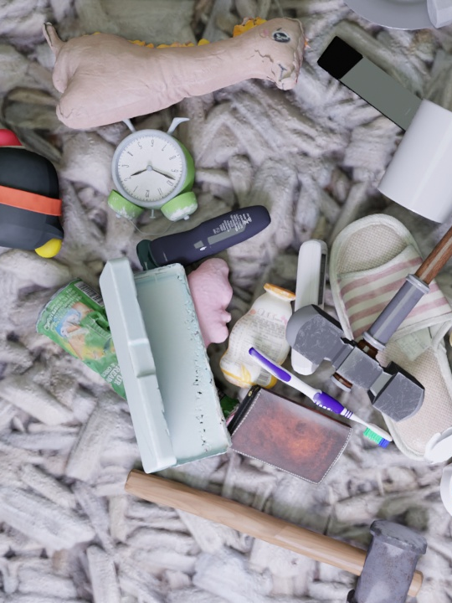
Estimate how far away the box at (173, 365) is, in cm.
73.6
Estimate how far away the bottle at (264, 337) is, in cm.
79.2
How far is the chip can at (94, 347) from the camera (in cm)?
79.7
